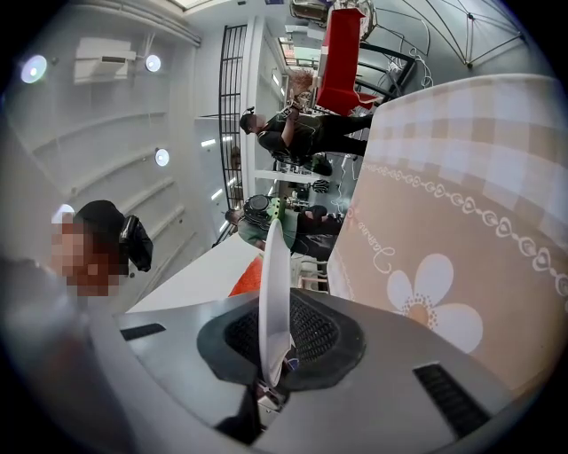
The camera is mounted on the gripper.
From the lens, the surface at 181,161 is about 186.3 in away.
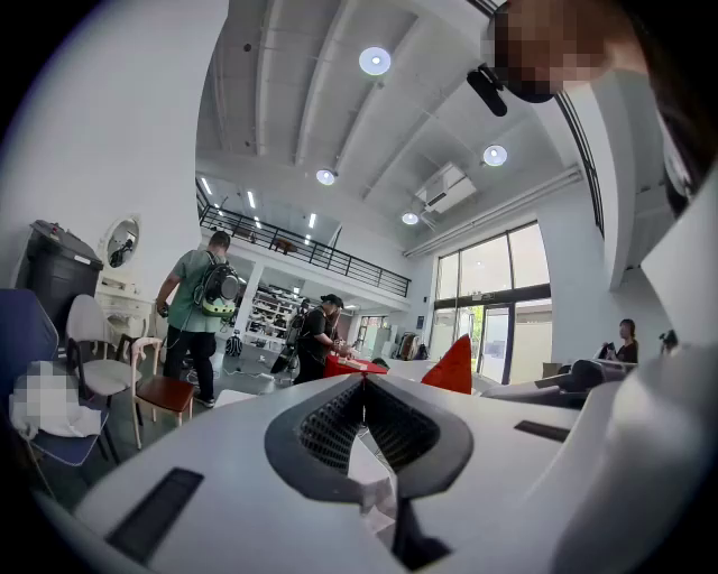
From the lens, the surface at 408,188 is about 209.8 in away.
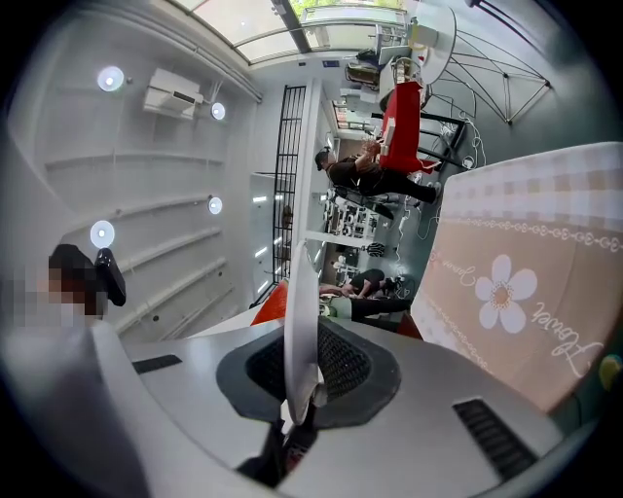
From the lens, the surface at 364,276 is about 97.0 in away.
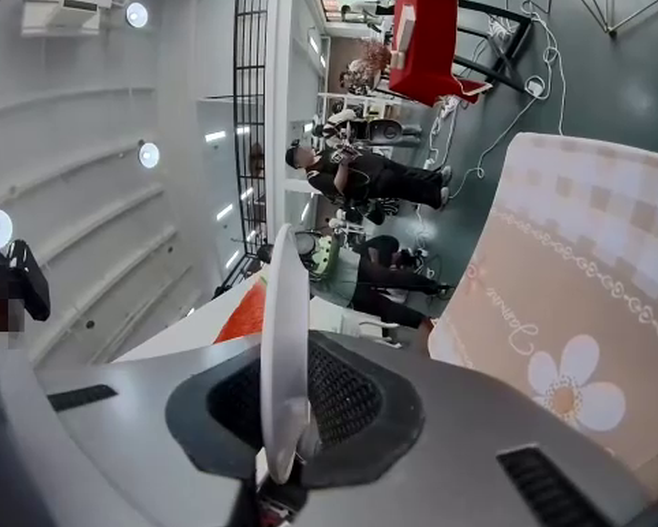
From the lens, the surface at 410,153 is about 112.9 in away.
